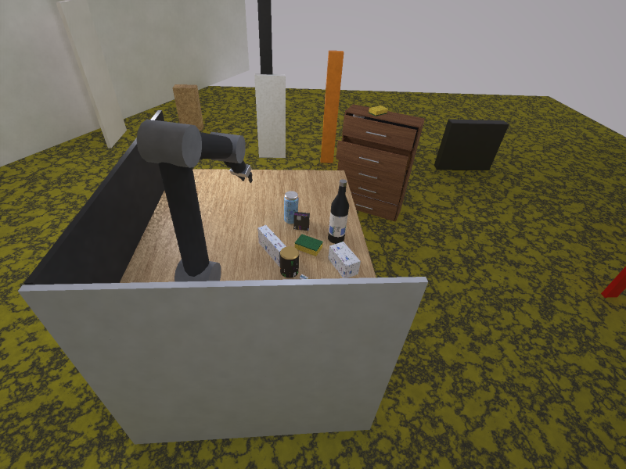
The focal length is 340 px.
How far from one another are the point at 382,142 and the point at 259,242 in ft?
4.372

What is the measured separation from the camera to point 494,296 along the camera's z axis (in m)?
2.189

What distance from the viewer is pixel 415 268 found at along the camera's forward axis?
2.353m

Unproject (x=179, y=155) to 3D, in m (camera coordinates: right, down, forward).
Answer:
(-0.309, -0.184, 0.783)

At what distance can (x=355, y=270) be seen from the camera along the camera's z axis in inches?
53.09

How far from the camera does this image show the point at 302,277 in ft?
4.332

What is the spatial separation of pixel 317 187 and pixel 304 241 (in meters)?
0.510

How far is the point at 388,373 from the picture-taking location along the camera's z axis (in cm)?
120.8

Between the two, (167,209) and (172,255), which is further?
(167,209)

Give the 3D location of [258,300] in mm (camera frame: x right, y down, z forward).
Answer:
(-145, 176, 900)

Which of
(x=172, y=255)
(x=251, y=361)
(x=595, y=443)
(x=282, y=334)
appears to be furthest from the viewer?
(x=595, y=443)

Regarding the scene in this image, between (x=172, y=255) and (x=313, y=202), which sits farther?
(x=313, y=202)

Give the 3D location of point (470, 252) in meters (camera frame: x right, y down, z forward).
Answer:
(1.176, 0.131, 2.518)

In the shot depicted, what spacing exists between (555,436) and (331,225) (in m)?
1.416

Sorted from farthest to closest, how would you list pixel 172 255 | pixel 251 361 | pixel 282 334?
pixel 172 255, pixel 251 361, pixel 282 334

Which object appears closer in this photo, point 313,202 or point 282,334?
point 282,334

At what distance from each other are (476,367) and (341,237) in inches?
41.82

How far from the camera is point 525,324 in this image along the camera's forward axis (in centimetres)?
202.9

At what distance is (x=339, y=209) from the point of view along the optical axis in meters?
1.396

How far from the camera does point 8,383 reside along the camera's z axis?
1607 millimetres

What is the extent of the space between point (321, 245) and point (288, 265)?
0.770 feet

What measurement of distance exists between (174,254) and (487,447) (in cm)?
160.8

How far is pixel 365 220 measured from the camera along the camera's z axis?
2.752 meters
